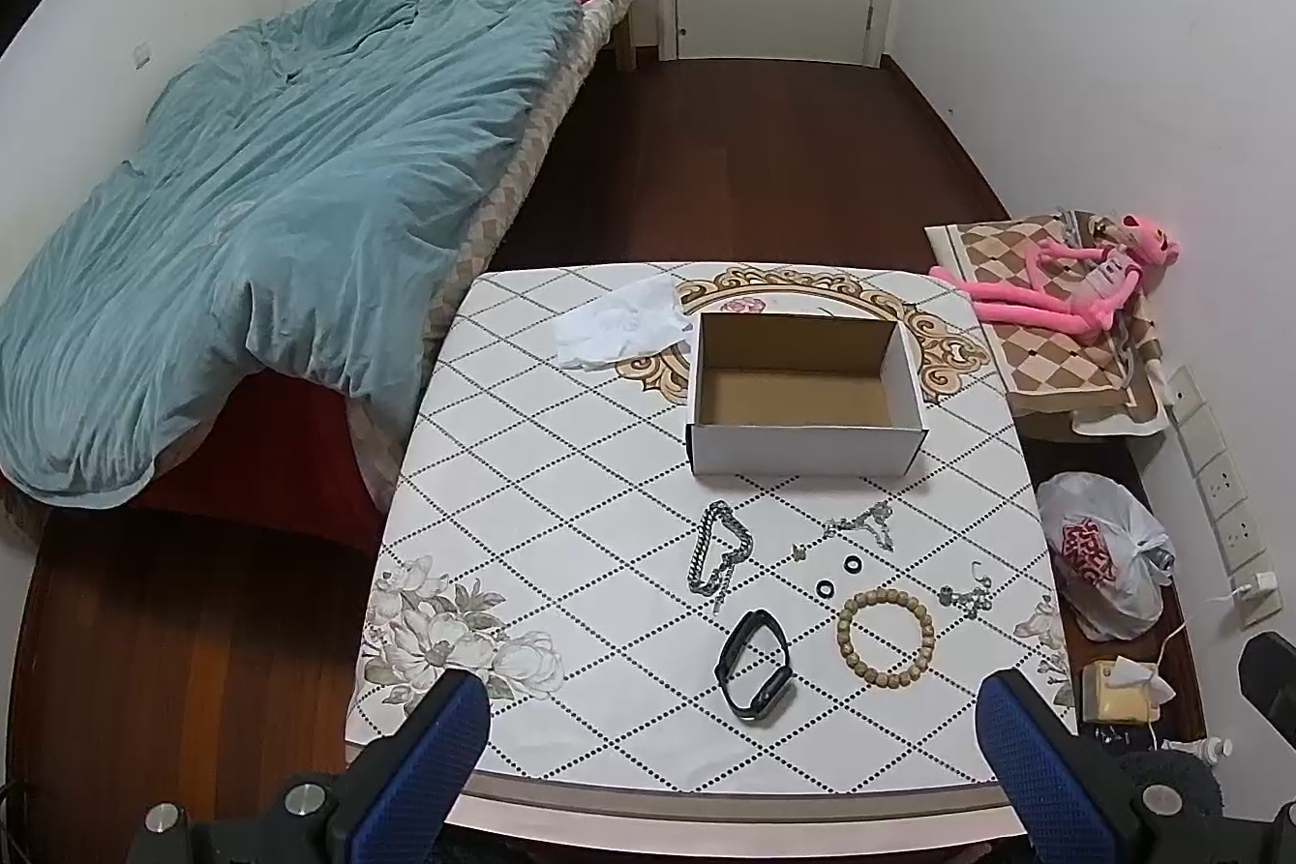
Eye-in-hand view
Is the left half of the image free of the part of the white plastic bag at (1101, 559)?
yes

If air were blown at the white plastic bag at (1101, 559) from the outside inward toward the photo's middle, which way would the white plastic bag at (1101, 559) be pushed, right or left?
left

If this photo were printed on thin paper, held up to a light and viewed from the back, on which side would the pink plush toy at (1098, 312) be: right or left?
left

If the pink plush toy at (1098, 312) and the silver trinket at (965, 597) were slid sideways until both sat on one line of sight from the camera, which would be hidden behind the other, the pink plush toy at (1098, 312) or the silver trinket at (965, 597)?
the pink plush toy

